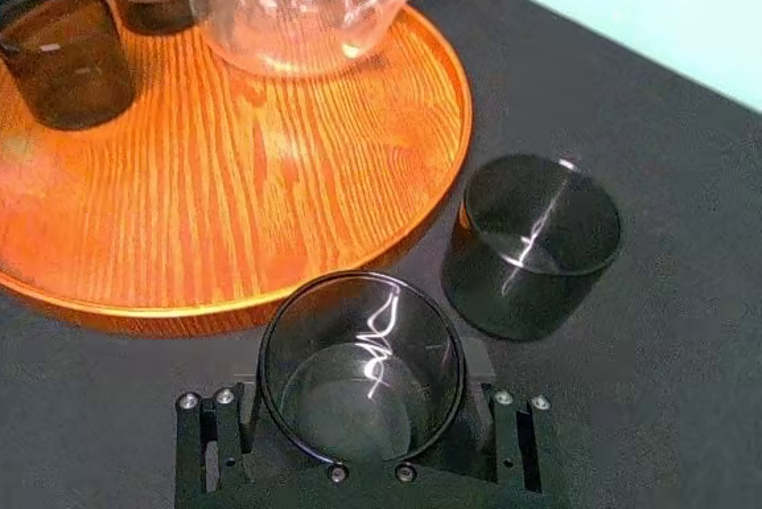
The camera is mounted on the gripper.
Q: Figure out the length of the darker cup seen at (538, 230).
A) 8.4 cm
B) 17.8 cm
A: A
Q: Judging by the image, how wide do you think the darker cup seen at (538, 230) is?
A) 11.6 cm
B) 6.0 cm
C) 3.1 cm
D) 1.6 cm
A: B
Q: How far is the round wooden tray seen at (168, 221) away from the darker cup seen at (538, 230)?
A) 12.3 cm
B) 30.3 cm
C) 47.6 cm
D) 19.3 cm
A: D
